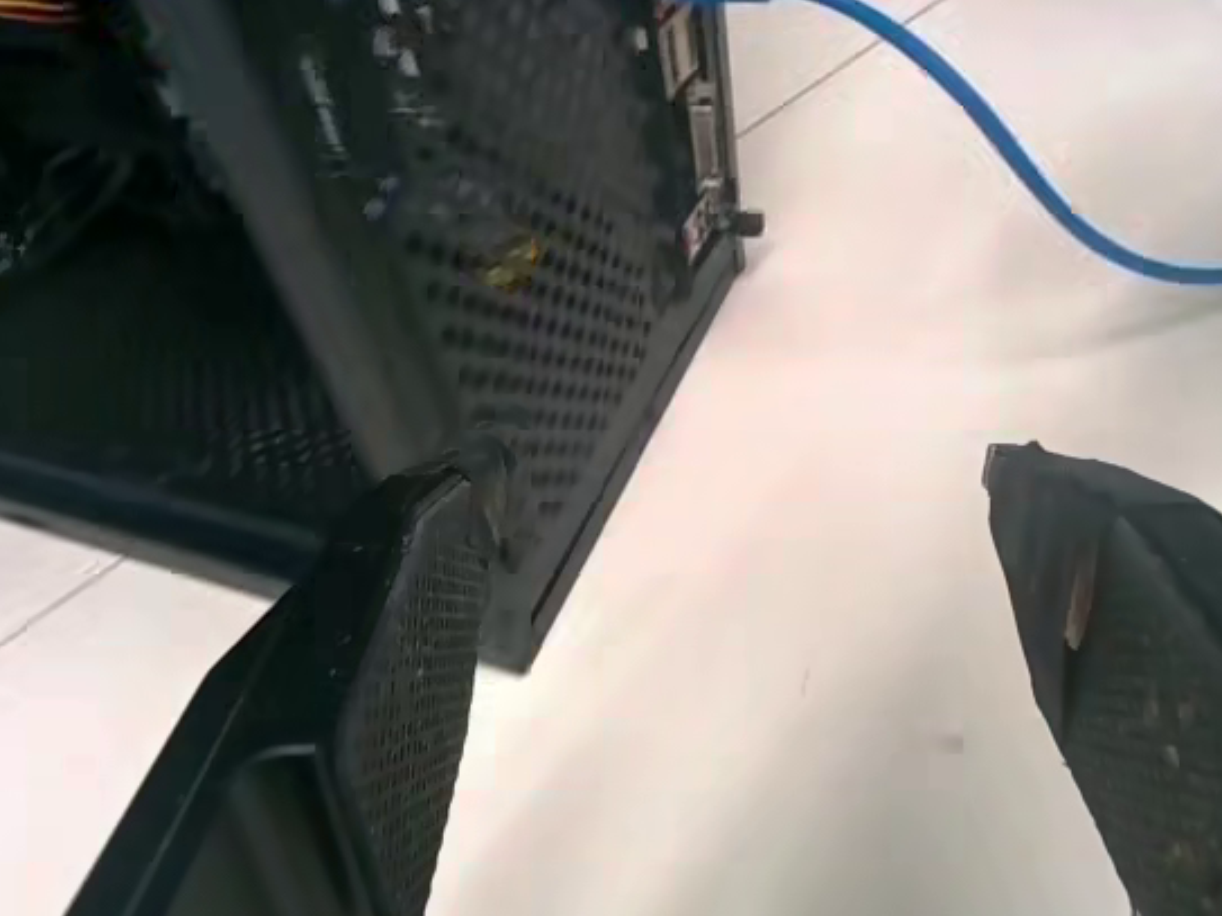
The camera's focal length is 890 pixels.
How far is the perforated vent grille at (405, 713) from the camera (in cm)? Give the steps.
Actual size ~ 3.2 cm
Opposite edges: (373, 867), (451, 499)
Size in pixels = sqrt((451 - 373)**2 + (867 - 499)**2) = 376 px
Distance = focal length * actual size / size in pixels = 890 * 3.2 / 376 = 7.6 cm
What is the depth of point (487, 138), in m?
0.171
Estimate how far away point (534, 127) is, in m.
0.187
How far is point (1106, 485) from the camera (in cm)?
8.0
